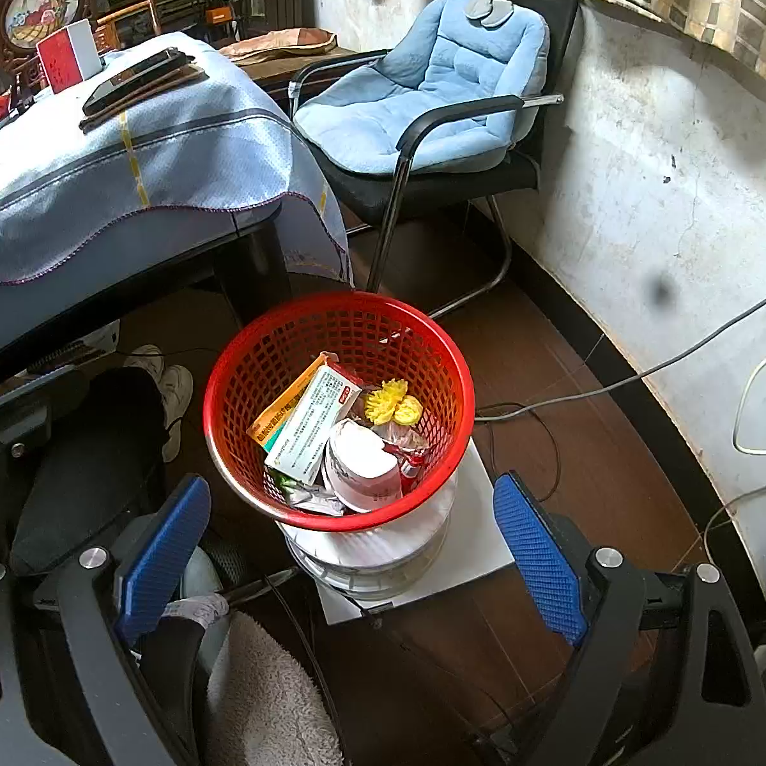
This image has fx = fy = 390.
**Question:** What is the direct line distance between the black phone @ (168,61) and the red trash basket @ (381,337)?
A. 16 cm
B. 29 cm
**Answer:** B. 29 cm

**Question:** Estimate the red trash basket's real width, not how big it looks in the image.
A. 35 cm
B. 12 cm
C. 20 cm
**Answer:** C. 20 cm

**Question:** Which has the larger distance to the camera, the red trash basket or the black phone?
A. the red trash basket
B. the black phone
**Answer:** A. the red trash basket

